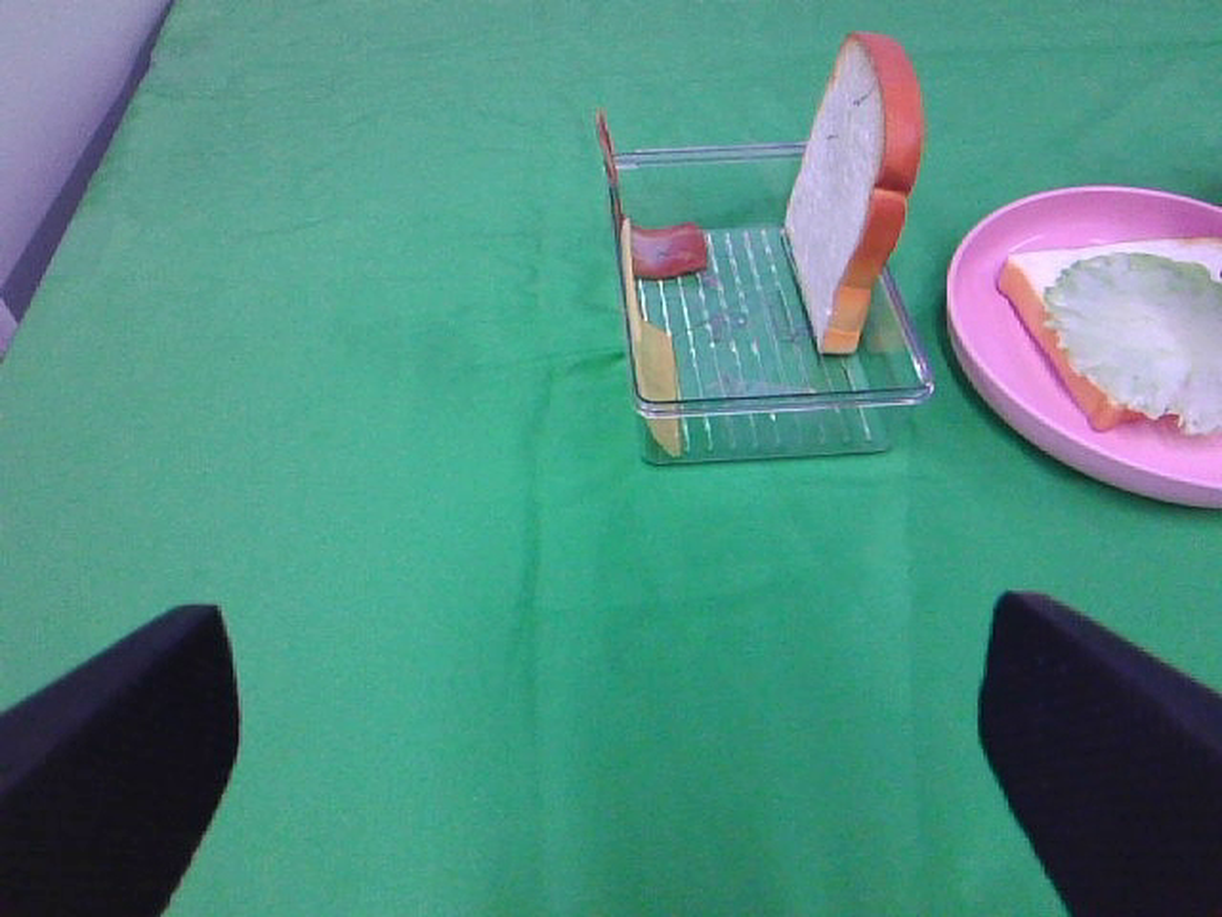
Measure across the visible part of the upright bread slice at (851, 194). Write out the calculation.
Physical size ~ 14.3 cm
Edges: (811, 332), (896, 43)
Size in pixels = sqrt((896 - 811)**2 + (332 - 43)**2) = 301 px
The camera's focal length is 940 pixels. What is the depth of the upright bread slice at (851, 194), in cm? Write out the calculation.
Depth = focal length * physical size / size in pixels = 940 * 14.3 / 301 = 44.7 cm
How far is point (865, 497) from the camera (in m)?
0.434
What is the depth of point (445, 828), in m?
0.340
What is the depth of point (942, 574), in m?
0.408
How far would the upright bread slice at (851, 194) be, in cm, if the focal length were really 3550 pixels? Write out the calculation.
Depth = focal length * physical size / size in pixels = 3550 * 14.3 / 301 = 168.7 cm
